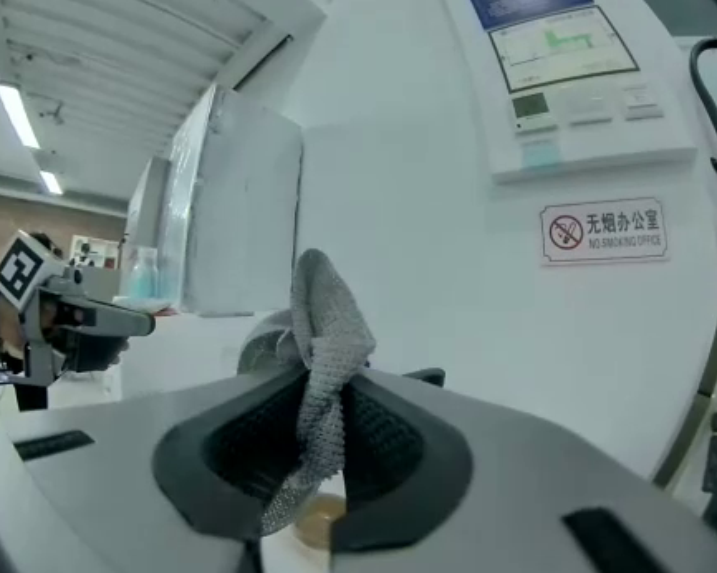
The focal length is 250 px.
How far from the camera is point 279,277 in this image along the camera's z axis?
766 mm

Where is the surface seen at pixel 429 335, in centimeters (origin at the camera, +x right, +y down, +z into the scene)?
(15.9, 11.1, 56.6)

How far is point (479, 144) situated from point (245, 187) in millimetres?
636

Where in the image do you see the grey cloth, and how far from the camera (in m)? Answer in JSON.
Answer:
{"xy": [320, 307], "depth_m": 0.111}

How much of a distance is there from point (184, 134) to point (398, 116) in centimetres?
70.9

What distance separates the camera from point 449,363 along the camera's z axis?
537 millimetres

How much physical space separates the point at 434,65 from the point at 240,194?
0.685m

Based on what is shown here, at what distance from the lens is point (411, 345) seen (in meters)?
0.589

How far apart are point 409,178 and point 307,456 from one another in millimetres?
619

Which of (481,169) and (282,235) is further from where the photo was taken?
(282,235)

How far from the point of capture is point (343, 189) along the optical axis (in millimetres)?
709

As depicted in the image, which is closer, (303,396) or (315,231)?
(303,396)

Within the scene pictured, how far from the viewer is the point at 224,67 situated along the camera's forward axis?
1.220 metres

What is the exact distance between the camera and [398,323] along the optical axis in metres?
0.608

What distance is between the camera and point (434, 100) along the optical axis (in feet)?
1.780

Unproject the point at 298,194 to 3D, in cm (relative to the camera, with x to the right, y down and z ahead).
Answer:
(-20.8, -32.0, 81.6)

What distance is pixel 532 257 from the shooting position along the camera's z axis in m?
0.450
